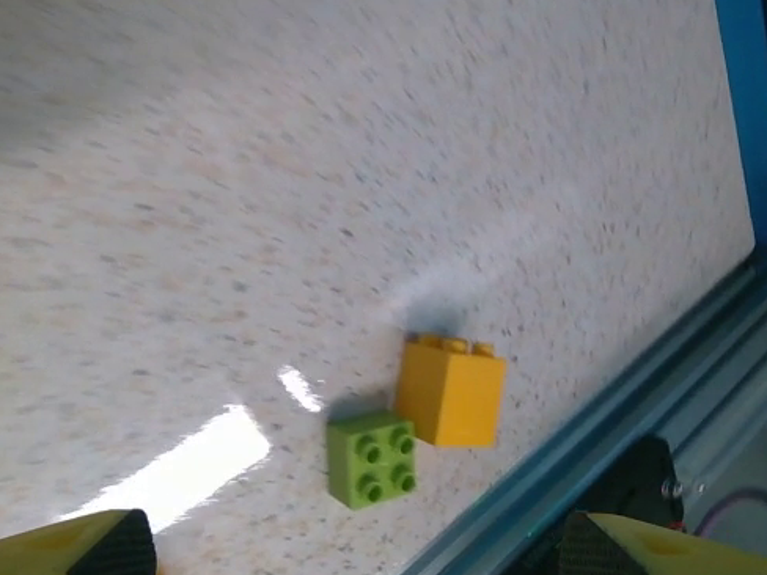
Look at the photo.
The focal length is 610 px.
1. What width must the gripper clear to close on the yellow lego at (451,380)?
Somewhere near 4.4 cm.
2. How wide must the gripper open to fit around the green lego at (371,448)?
3.5 cm or so.
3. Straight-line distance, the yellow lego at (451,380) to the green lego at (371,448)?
Roughly 4.2 cm.
